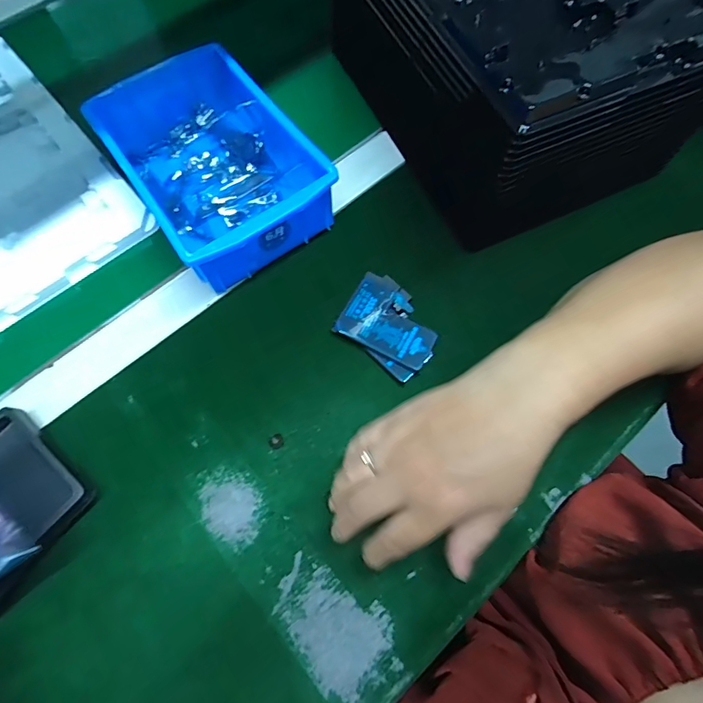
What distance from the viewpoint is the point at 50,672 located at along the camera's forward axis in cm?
27.6

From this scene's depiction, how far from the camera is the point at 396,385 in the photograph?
0.34 metres

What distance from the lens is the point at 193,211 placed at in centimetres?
39.4

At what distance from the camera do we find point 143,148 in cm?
42.3

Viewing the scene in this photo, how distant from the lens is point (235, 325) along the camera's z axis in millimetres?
379

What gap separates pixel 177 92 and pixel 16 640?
0.44 m

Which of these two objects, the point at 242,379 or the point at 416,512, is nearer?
the point at 416,512

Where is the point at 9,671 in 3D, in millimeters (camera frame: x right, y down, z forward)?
(-212, 198, 276)

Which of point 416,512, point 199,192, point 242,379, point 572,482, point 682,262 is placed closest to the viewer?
point 416,512

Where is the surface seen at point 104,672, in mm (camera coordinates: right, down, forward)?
(-153, 198, 276)

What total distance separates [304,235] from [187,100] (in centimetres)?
18.5

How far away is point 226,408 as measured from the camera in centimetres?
34.1

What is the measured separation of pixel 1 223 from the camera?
0.40m

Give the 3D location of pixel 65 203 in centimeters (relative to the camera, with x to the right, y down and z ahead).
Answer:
(-25.8, -13.3, 40.2)

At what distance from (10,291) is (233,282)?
0.608 ft

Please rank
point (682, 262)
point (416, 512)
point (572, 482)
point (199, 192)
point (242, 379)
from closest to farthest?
point (416, 512), point (682, 262), point (572, 482), point (242, 379), point (199, 192)

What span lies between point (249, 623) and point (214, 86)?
17.70 inches

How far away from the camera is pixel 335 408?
13.39 inches

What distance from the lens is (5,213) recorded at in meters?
0.40

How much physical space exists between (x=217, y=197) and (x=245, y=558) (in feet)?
0.97

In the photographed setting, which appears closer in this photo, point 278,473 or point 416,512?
point 416,512

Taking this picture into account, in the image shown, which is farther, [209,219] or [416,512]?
[209,219]

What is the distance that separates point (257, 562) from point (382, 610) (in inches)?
3.45
